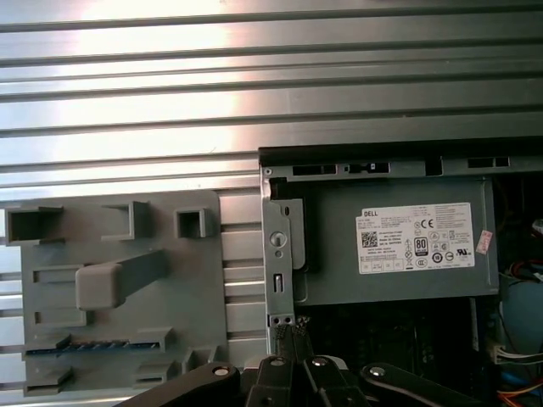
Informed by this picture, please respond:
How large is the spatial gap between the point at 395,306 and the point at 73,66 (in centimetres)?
44.5

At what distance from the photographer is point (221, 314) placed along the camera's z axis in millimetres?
366

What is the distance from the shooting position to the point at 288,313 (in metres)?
0.203

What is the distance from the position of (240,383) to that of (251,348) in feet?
0.922

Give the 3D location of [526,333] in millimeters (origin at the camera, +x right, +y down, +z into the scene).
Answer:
(270, 133, 351)

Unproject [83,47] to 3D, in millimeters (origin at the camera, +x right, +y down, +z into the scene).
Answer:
(-212, -182, 377)

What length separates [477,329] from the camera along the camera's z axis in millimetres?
336

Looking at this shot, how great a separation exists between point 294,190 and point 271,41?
0.814ft

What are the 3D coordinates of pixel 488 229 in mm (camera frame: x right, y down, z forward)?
(144, 14, 221)

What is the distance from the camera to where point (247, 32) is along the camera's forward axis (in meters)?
0.381

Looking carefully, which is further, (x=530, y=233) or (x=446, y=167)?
(x=530, y=233)

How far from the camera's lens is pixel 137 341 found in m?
0.342

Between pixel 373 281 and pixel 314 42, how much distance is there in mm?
288

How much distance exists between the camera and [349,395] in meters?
0.090

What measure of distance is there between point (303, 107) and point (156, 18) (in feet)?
0.641

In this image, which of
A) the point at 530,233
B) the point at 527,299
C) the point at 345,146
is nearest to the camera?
the point at 345,146

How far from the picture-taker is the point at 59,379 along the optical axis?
33.9cm

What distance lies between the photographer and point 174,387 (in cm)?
9.4

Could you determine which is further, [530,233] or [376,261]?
[530,233]

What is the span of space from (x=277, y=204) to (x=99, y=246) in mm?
252

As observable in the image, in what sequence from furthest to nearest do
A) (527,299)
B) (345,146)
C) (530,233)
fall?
1. (527,299)
2. (530,233)
3. (345,146)

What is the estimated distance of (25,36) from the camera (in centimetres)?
37.7

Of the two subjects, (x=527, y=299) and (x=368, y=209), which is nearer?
(x=368, y=209)
